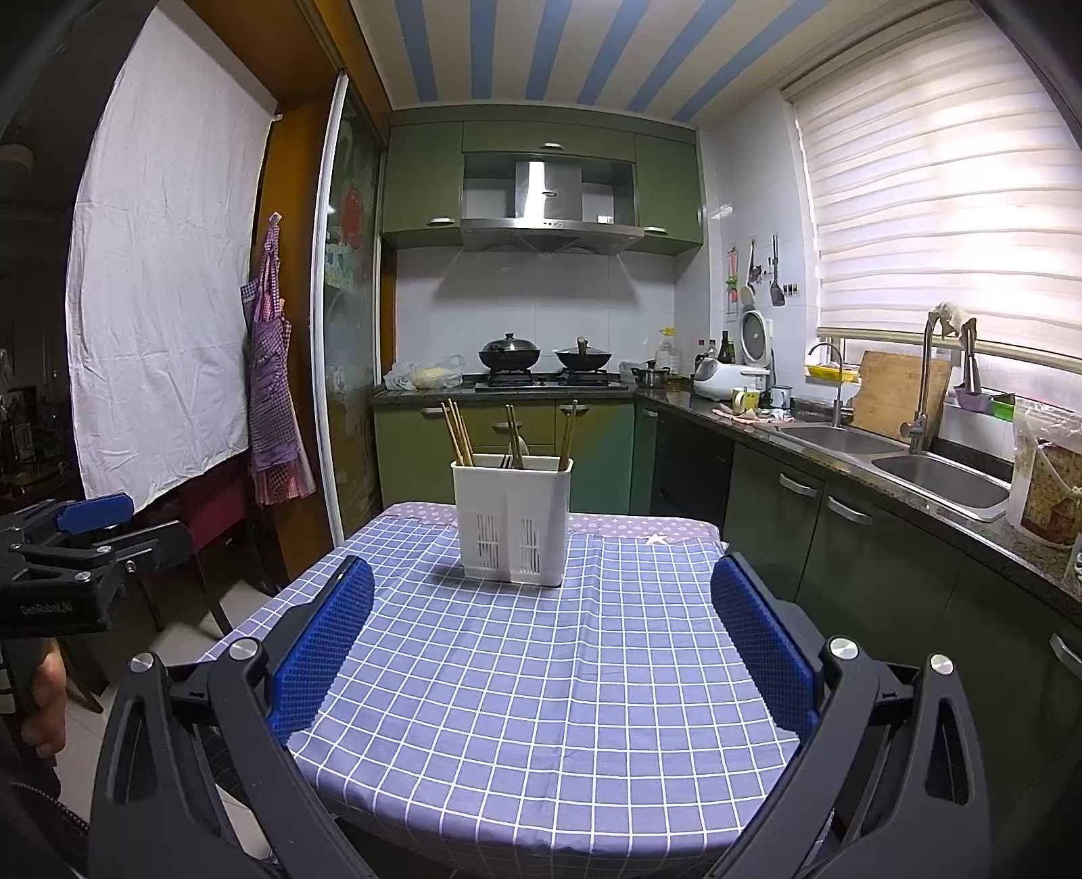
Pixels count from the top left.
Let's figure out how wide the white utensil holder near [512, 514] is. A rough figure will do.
roughly 14 cm
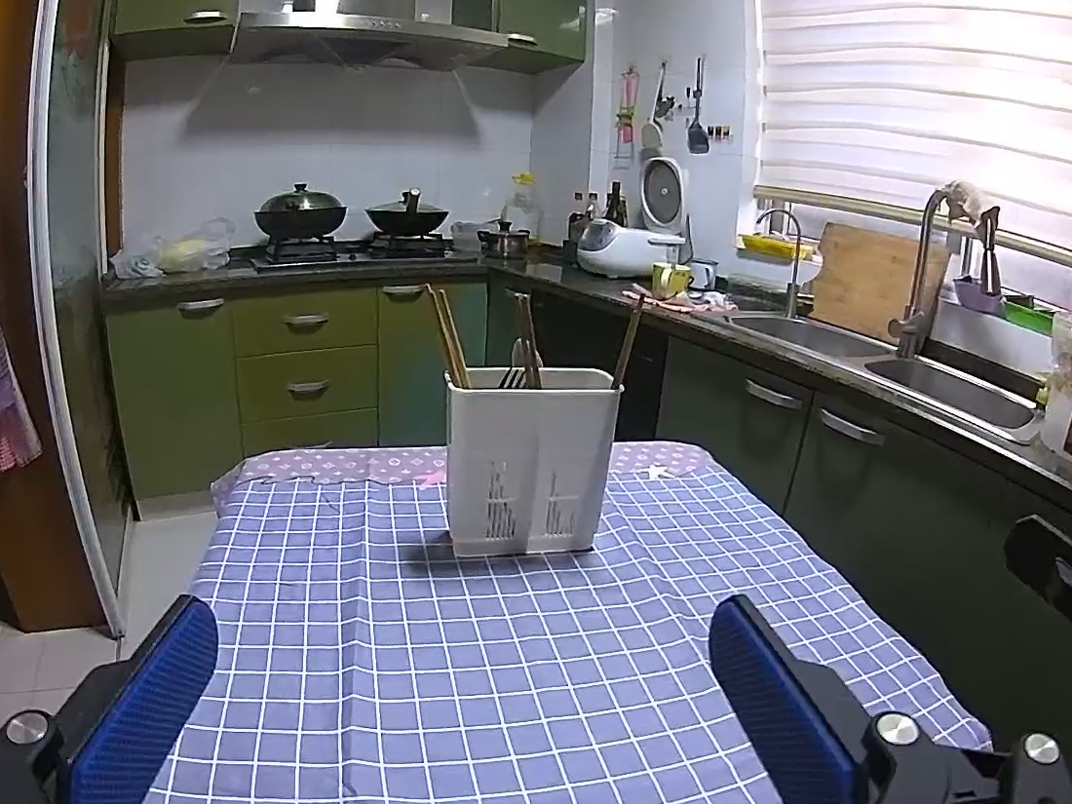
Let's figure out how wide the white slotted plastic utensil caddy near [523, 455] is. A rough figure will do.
roughly 14 cm
